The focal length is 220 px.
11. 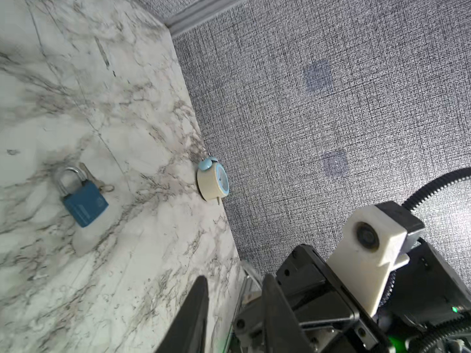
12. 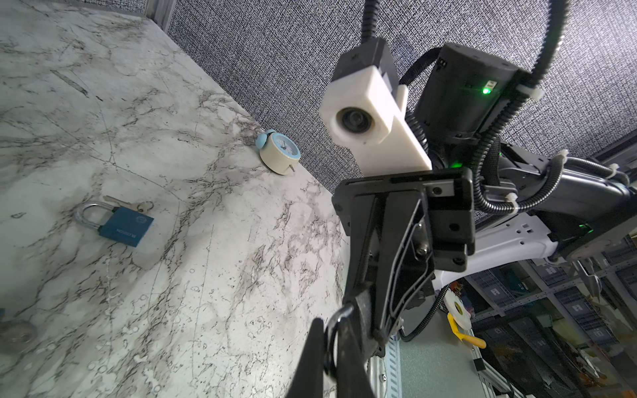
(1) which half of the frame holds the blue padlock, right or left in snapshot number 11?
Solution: left
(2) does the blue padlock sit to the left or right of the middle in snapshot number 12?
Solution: left
